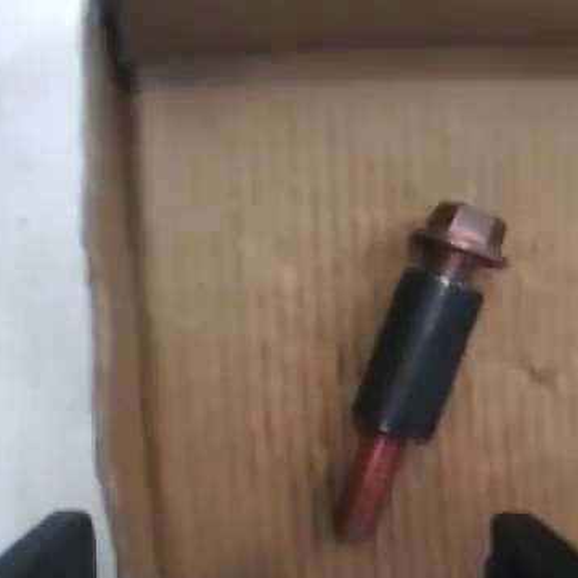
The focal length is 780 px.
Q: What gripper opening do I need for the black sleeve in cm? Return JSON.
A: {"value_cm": 1.7}
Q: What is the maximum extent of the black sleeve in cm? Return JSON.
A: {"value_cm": 3.3}
